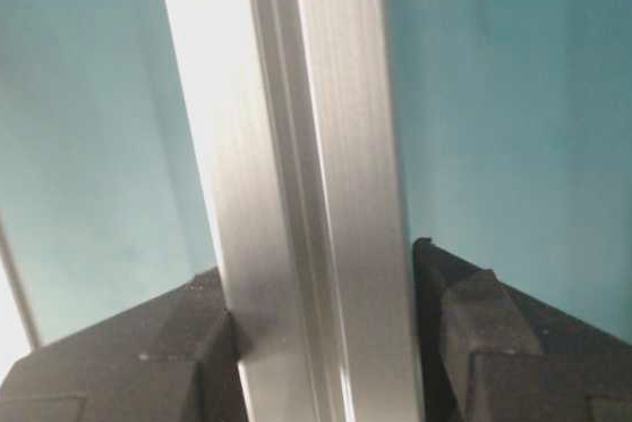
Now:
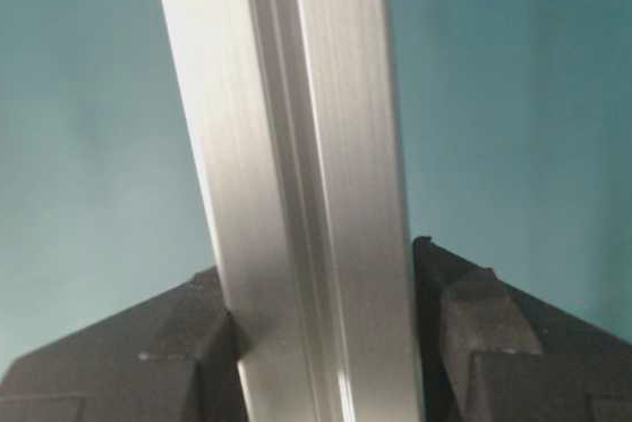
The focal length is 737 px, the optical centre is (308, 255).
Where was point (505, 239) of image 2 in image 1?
[542, 222]
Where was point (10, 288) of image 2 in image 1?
[97, 259]
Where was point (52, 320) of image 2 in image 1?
[133, 289]
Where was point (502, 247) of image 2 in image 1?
[539, 229]
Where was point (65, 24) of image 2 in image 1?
[160, 25]
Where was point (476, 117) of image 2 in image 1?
[517, 110]
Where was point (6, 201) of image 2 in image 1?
[99, 180]
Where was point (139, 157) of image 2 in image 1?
hidden
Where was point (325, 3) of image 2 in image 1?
moved
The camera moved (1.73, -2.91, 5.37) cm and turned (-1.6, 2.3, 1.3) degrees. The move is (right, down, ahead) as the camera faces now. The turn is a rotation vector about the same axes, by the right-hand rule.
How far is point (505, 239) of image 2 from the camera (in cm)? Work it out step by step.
In image 1: (542, 222)
Lens distortion: small
Without the rotation = (542, 222) rotated by (1.6, -2.3, -1.3) degrees = (509, 197)
Parallax in y = 197 - 239 = -42 px
Pixels from centre = 197 - 255 = -58 px
Depth = (focal length · move down - pixels from centre · move ahead) / parallax = (737 · (-2.91) - (-58) · 5.37) / (-42) = (-2144.67 - (-311.46)) / (-42) = -1833.21 / (-42) = 43.6 cm
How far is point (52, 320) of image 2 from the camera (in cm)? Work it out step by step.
In image 1: (133, 289)
Lens distortion: small
Without the rotation = (133, 289) rotated by (1.6, -2.3, -1.3) degrees = (102, 273)
Parallax in x = 102 - 52 = 50 px
Pixels from centre = 102 - 308 = -206 px
Depth = (focal length · move right - pixels from centre · move ahead) / parallax = (737 · 1.73 - (-206) · 5.37) / 50 = (1275.01 - (-1106.22)) / 50 = 2381.23 / 50 = 47.6 cm
